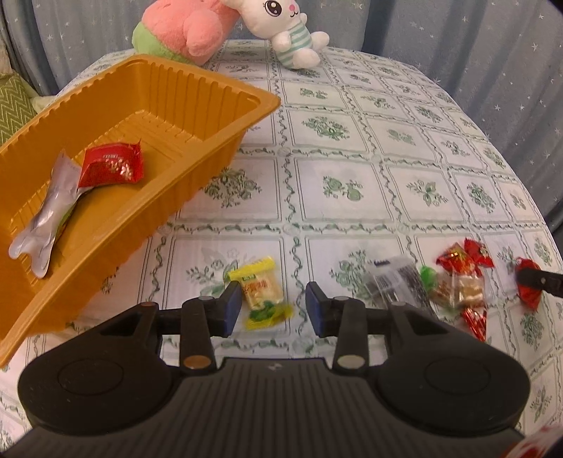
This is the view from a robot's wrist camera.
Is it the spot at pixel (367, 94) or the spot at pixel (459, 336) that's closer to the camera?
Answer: spot at pixel (459, 336)
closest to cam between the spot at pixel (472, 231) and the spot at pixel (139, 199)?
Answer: spot at pixel (139, 199)
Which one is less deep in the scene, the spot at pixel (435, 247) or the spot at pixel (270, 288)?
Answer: spot at pixel (270, 288)
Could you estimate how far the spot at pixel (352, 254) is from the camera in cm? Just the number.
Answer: 19.4
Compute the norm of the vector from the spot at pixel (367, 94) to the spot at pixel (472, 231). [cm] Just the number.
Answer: 25.4
